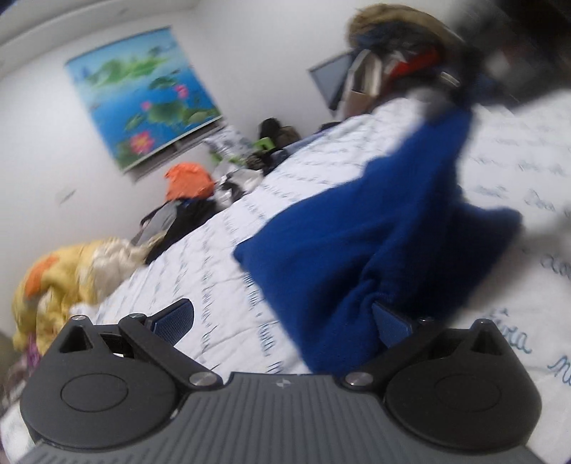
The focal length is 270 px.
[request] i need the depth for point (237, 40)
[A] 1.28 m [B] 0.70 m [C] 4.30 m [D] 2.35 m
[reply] D
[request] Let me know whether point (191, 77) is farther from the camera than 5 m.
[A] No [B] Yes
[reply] A
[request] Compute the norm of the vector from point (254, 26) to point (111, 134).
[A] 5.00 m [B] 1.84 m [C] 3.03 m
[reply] B
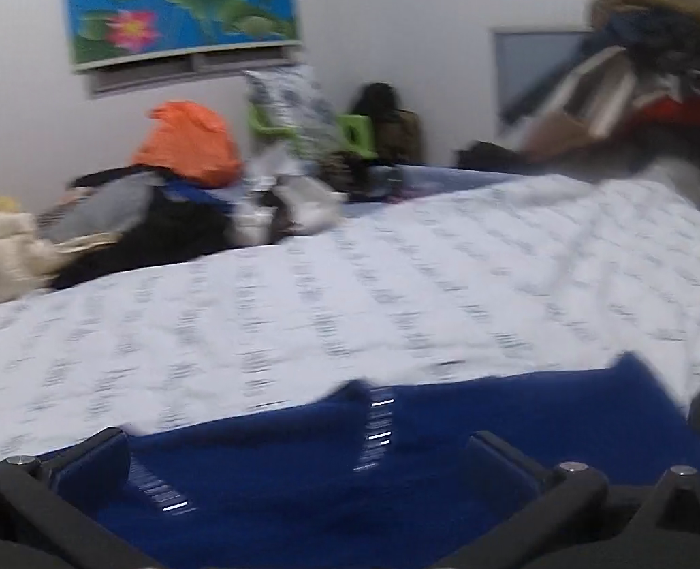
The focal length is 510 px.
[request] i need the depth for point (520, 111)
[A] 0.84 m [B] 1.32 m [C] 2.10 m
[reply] C
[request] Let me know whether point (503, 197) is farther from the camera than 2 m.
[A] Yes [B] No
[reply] B
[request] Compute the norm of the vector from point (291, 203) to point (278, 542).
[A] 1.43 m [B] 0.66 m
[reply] B
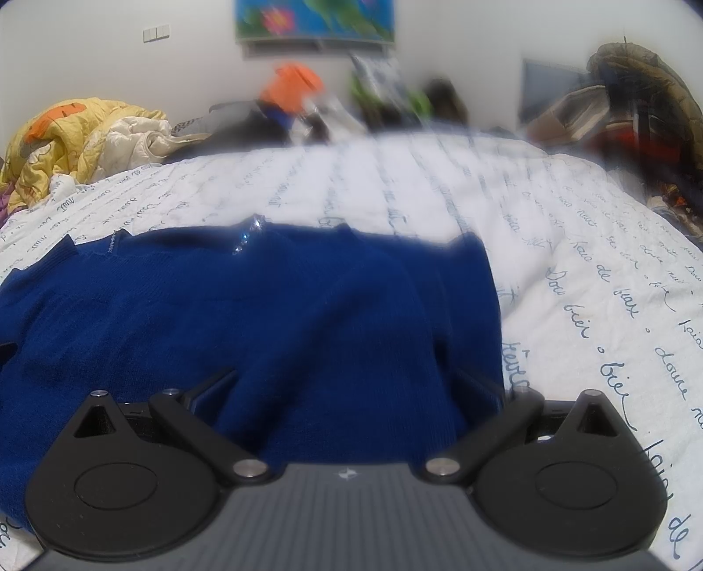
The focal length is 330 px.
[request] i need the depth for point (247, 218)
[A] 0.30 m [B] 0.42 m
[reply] A
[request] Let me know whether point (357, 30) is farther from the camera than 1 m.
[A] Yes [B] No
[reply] A
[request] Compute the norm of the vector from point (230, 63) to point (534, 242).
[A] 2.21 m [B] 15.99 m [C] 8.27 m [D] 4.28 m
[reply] A
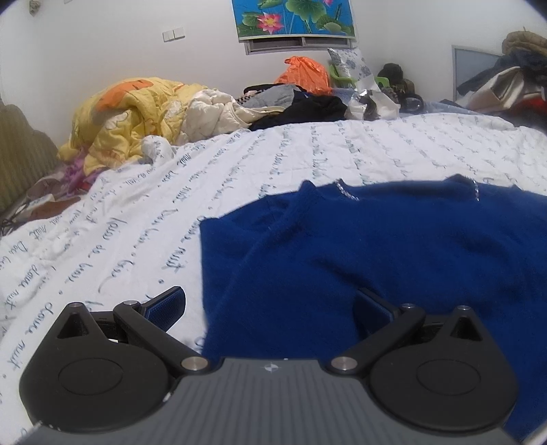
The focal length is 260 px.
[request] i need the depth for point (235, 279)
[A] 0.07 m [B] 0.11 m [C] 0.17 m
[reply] C
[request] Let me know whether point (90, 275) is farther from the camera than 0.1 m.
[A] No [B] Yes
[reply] B
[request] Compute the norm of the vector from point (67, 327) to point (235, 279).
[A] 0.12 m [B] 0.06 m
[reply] A
